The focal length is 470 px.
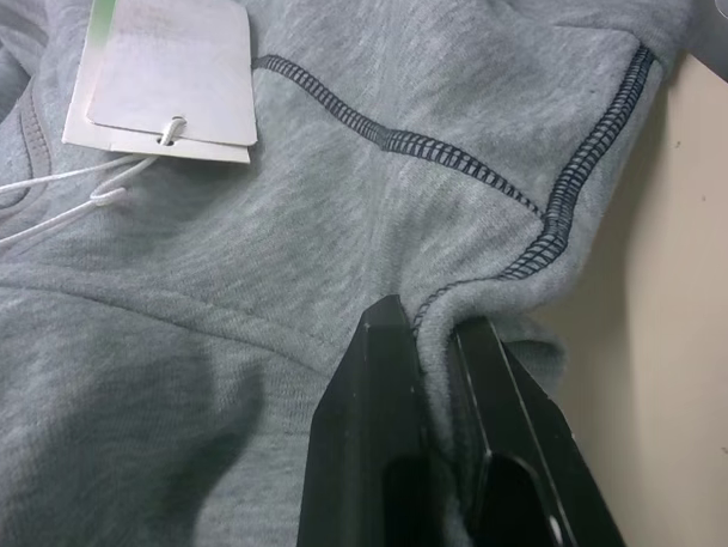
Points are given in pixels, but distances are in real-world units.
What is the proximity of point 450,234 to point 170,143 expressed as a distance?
80 mm

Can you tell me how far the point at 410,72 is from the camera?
11.1 cm

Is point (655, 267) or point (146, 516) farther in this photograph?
point (655, 267)

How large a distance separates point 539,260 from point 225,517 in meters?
0.076

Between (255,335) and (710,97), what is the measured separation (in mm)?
131

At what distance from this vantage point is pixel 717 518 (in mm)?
106

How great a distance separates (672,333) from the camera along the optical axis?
0.119 meters

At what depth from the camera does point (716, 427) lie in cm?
11.2

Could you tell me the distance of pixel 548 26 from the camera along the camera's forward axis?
4.78 inches

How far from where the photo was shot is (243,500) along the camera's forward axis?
0.280 ft

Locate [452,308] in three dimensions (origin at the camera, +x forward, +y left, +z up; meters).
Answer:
(0.079, -0.015, -0.006)

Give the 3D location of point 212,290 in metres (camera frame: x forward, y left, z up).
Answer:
(0.106, 0.034, -0.004)

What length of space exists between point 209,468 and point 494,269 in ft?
0.217

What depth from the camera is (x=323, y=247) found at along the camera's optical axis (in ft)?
0.375

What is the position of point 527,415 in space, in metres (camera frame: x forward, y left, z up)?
(0.064, -0.022, -0.019)

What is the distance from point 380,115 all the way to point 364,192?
2.0cm

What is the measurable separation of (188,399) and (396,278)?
4.8 centimetres

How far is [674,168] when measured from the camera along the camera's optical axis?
0.121m

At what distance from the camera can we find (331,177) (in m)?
0.123

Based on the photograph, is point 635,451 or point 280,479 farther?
point 635,451

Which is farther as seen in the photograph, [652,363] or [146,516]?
[652,363]
